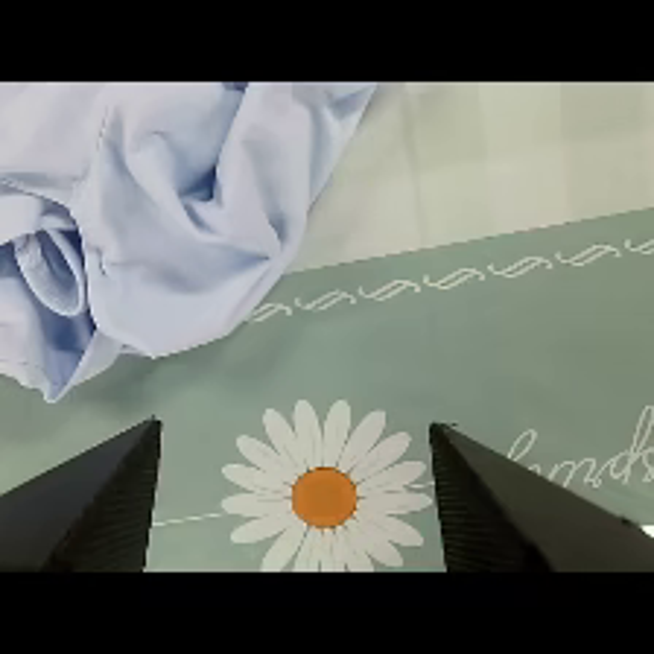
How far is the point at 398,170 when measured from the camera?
358mm

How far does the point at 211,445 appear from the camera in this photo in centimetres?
39.6

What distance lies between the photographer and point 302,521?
1.325ft

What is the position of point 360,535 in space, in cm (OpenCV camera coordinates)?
(3.2, 11.4, 40.4)

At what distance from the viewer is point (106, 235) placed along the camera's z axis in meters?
0.322

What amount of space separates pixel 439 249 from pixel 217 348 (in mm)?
130

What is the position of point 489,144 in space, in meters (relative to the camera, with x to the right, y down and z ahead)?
(0.093, -0.098, 0.352)

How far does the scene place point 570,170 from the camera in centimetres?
35.4

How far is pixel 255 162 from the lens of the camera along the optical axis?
0.329 metres

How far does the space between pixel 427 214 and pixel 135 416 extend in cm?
19.4

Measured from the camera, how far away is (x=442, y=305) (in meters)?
0.373

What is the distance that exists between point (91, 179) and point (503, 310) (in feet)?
0.709

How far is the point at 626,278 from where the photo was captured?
365mm

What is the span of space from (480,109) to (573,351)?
13.6 cm

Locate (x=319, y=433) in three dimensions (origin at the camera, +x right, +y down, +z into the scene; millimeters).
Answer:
(8, 53, 391)

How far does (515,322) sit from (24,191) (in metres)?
0.254

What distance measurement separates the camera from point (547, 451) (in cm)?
38.7

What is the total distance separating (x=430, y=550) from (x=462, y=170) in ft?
0.700
